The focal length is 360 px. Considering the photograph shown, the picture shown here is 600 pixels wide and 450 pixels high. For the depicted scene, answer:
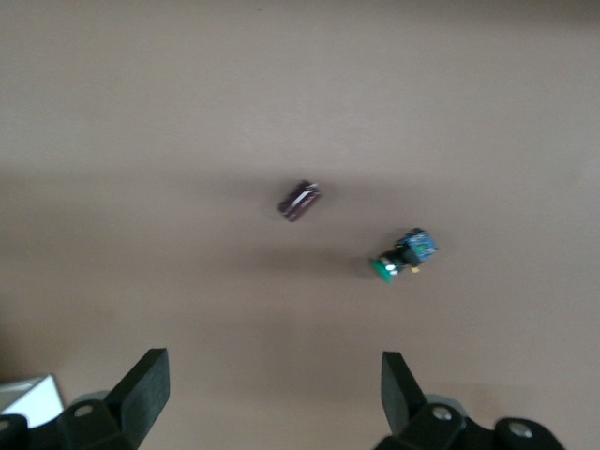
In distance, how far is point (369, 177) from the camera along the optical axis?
46.6 centimetres

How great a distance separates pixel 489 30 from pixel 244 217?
1.235ft

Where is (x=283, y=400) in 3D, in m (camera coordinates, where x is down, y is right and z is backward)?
(0.258, -0.028, -0.534)

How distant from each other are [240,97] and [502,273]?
415mm

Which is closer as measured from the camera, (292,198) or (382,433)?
(292,198)

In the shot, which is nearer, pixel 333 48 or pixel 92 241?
pixel 333 48

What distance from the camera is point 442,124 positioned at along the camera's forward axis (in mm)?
450

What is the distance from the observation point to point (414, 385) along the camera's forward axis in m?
0.121

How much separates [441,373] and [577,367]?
192 mm

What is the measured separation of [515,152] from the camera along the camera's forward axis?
0.454 m

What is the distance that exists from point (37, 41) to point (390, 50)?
434 millimetres

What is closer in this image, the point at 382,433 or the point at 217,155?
the point at 217,155

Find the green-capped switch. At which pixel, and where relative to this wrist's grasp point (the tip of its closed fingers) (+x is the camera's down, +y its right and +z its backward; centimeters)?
(402, 258), offset (-1.9, 13.9, -30.1)

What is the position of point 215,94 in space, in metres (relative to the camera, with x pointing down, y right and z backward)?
(-0.165, -0.109, -0.451)

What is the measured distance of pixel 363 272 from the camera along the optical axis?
49.2 centimetres

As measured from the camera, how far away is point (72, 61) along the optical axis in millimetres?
449

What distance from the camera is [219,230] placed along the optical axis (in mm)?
485

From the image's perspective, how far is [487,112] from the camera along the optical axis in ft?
1.461
